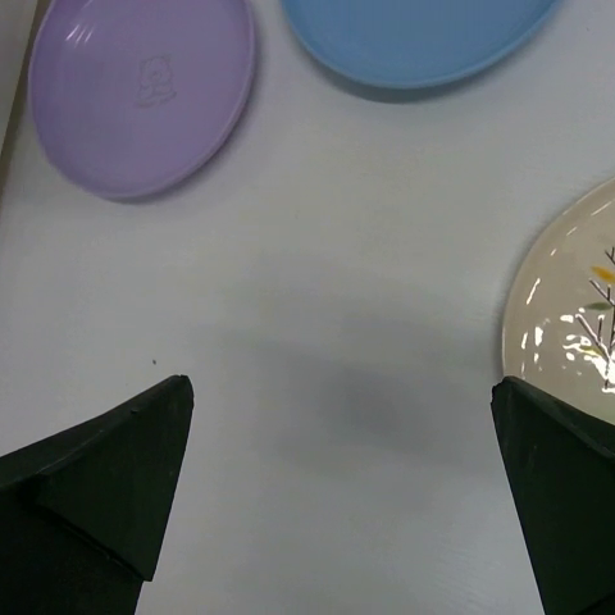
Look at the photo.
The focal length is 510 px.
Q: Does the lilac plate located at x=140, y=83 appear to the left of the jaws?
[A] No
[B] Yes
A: B
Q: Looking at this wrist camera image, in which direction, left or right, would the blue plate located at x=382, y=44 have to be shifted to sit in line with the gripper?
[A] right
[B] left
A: B
